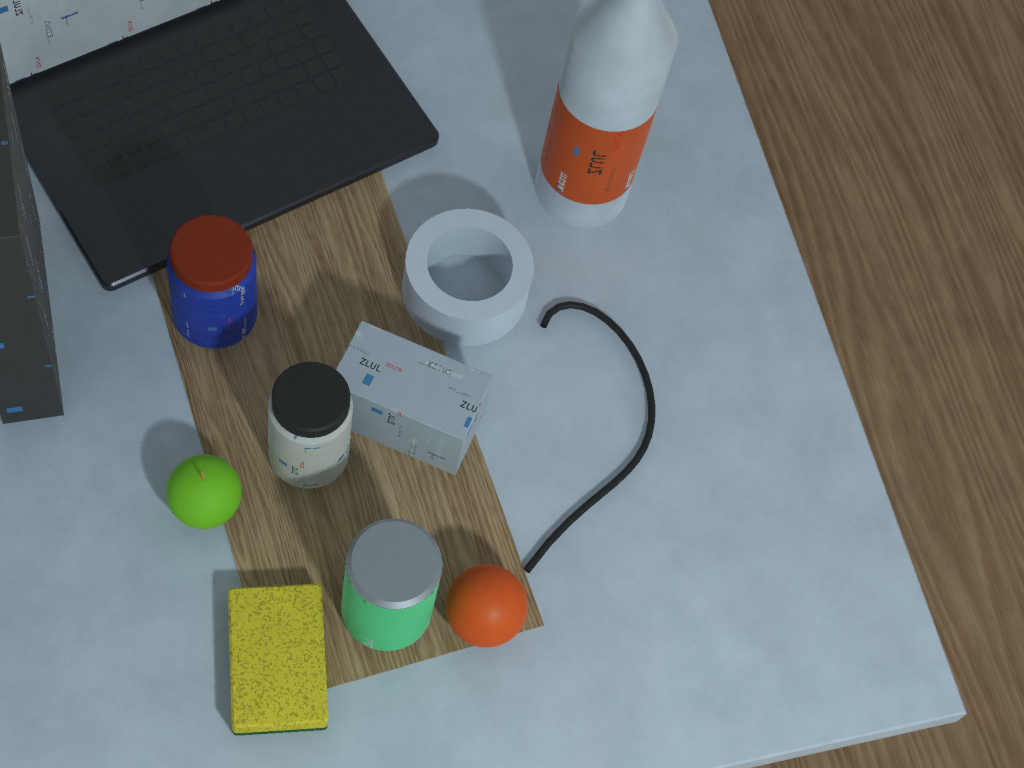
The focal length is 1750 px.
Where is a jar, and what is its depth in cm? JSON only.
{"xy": [212, 281], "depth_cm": 142.4}
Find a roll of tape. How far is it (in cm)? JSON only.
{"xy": [477, 242], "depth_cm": 157.5}
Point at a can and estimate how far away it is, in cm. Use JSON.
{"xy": [390, 584], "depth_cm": 132.8}
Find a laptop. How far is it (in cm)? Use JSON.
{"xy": [197, 114], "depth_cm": 161.6}
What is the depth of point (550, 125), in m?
1.548
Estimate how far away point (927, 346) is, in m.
2.418
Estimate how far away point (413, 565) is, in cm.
133.7
